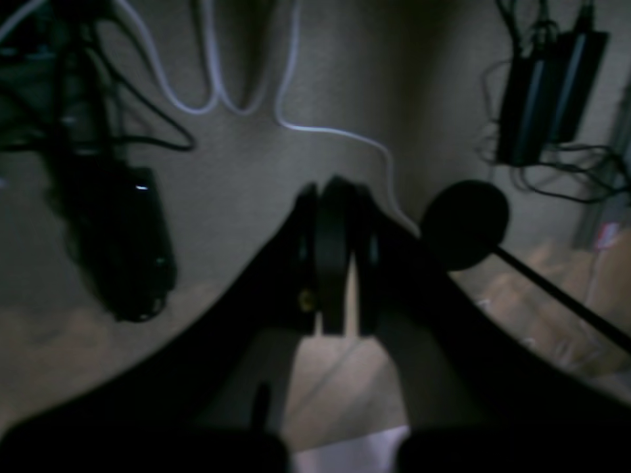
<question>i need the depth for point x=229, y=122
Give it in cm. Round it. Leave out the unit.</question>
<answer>32</answer>
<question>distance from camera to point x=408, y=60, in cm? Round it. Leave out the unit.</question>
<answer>33</answer>
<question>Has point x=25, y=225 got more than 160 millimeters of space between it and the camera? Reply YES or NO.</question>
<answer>YES</answer>
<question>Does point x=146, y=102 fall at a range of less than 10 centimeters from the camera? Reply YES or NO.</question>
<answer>NO</answer>
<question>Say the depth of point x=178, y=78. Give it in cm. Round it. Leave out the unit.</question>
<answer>29</answer>
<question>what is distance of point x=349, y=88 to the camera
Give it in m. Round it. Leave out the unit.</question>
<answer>0.33</answer>
